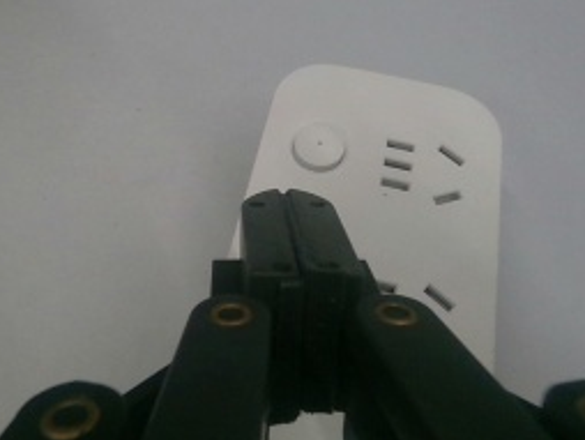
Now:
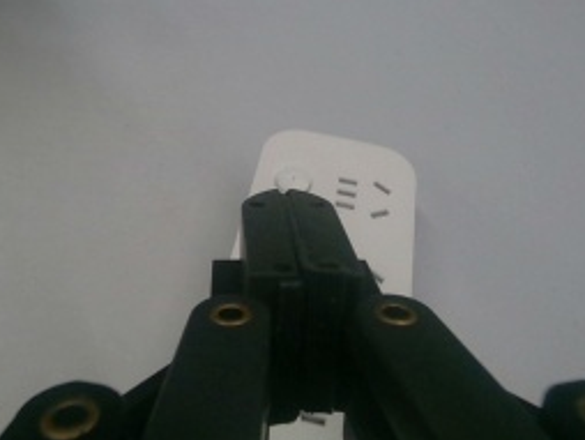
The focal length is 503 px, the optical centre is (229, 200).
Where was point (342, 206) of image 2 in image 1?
[390, 184]
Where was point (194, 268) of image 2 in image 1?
[181, 262]
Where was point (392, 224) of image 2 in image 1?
[465, 209]
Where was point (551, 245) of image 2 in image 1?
out of view
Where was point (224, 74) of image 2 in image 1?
out of view
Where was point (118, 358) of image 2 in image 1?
hidden
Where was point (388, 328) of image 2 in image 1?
on the gripper
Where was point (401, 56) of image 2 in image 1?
out of view
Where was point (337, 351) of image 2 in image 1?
on the gripper
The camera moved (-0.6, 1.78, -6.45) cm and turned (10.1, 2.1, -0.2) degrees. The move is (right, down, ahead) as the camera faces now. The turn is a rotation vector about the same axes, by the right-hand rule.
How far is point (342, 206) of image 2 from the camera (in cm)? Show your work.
In image 1: (390, 184)
Lens distortion: small
Without the rotation = (390, 184) rotated by (-10.1, -2.1, 0.2) degrees = (371, 273)
Disparity in y = 273 - 206 = 67 px
Pixels from centre = 273 - 200 = 73 px
Depth = (focal length * move down - pixels from centre * move ahead) / disparity = (503 * 1.78 - 73 * (-6.45)) / 67 = (895.34 - (-470.85)) / 67 = 1366.19 / 67 = 20.4 cm
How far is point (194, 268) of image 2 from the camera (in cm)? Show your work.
In image 1: (181, 262)
Lens distortion: small
Without the rotation = (181, 262) rotated by (-10.1, -2.1, 0.2) degrees = (160, 355)
Disparity in y = 355 - 268 = 87 px
Pixels from centre = 355 - 200 = 155 px
Depth = (focal length * move down - pixels from centre * move ahead) / disparity = (503 * 1.78 - 155 * (-6.45)) / 87 = (895.34 - (-999.75)) / 87 = 1895.09 / 87 = 21.8 cm
